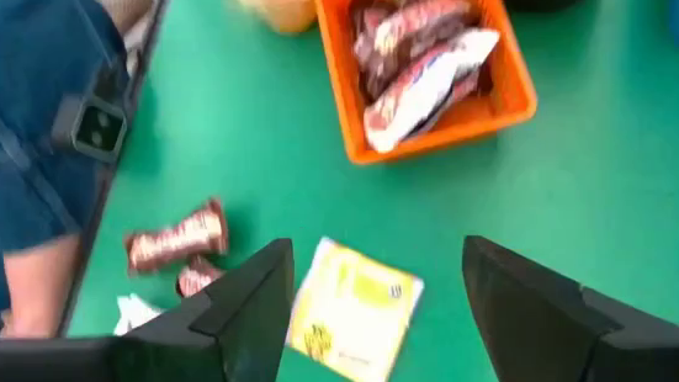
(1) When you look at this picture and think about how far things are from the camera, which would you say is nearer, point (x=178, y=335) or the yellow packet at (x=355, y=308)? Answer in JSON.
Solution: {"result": "point (x=178, y=335)"}
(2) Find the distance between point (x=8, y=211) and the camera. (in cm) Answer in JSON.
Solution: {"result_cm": 42}
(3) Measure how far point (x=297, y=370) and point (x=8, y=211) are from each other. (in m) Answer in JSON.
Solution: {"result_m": 0.37}
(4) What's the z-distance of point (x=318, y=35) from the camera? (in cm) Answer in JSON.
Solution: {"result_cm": 34}
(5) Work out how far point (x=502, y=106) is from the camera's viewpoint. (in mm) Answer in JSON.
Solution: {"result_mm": 265}
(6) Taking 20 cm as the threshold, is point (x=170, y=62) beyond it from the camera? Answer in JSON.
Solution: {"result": true}
